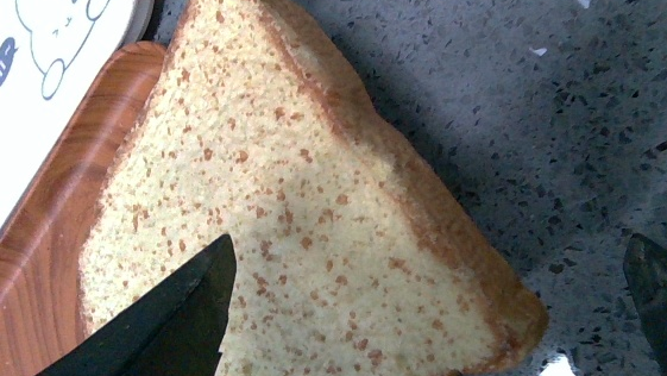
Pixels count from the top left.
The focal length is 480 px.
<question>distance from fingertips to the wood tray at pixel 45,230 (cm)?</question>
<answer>19.3 centimetres.</answer>
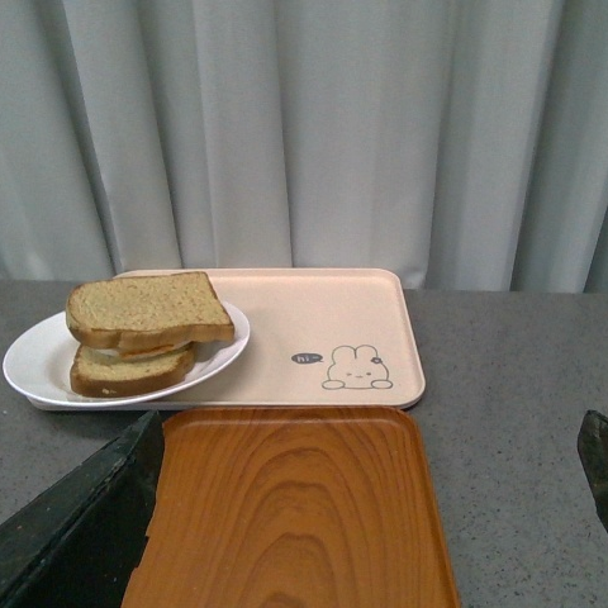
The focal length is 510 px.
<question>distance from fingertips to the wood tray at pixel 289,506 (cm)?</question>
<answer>29.9 centimetres.</answer>
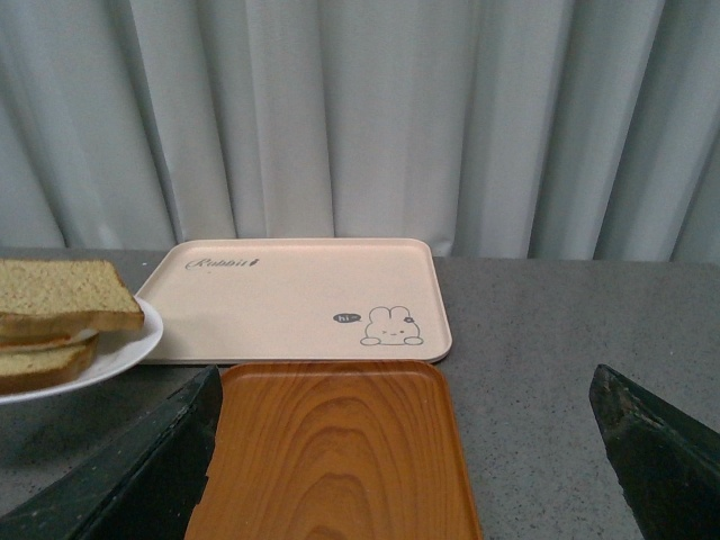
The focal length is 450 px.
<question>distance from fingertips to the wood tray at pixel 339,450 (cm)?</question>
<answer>29.5 centimetres.</answer>
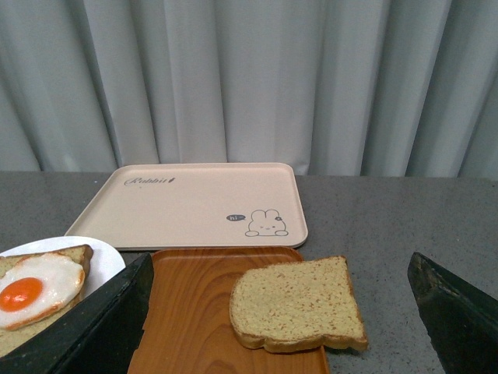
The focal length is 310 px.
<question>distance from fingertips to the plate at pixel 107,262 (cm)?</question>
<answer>36.3 centimetres.</answer>
